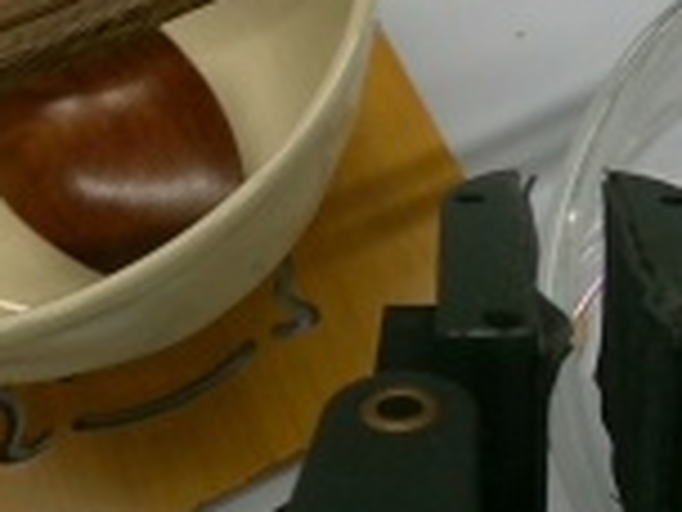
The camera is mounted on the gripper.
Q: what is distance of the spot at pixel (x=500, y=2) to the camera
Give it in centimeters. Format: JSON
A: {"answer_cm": 22.4}
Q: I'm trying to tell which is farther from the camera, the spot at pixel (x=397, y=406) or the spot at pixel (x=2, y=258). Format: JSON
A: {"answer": "spot at pixel (x=2, y=258)"}
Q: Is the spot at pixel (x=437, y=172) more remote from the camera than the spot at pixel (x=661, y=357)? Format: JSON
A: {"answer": true}
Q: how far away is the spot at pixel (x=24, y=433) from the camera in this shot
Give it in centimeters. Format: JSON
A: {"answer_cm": 19.3}
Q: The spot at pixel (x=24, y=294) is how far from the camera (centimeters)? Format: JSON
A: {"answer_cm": 19.7}
